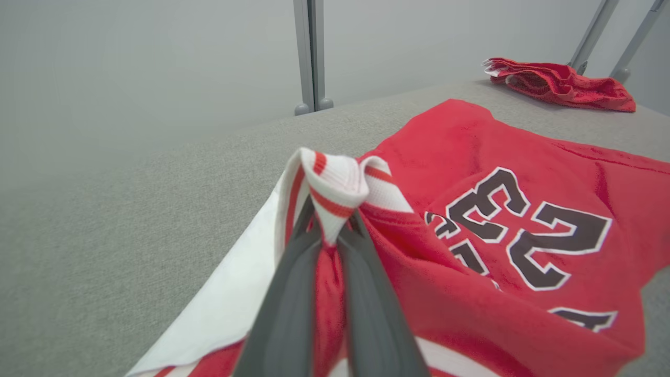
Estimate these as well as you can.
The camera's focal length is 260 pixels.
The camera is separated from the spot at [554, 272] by 157mm.
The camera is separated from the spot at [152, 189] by 253mm.
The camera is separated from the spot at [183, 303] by 167mm.
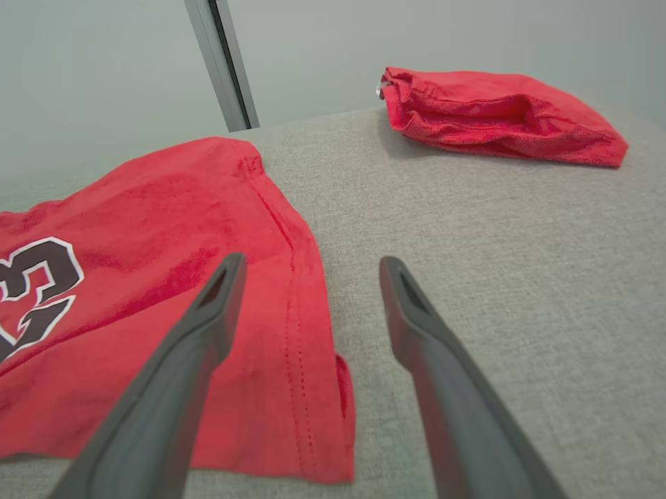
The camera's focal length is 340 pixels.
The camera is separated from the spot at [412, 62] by 594mm.
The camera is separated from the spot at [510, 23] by 568mm.
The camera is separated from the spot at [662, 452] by 112mm.
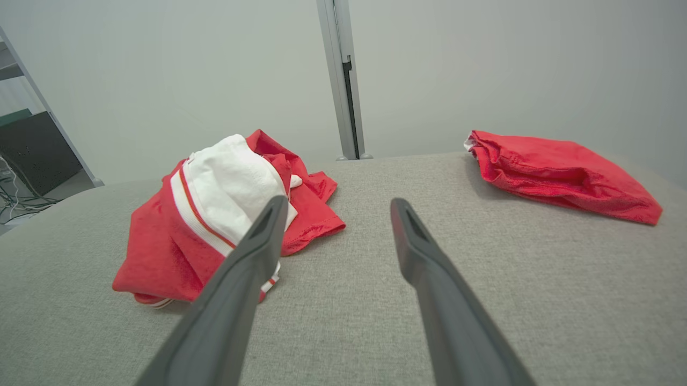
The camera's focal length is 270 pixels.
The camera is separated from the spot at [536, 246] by 221mm.
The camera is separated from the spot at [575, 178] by 248mm.
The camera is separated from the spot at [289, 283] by 225mm.
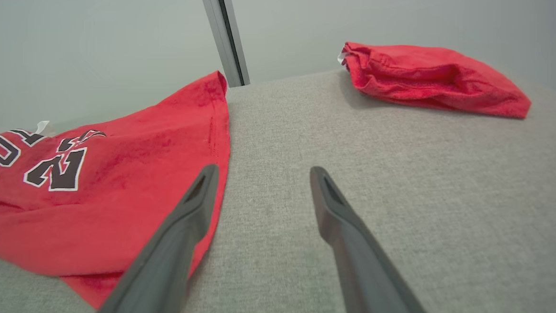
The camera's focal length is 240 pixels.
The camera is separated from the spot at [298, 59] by 621mm.
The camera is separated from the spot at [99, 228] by 163mm.
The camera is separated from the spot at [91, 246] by 153mm.
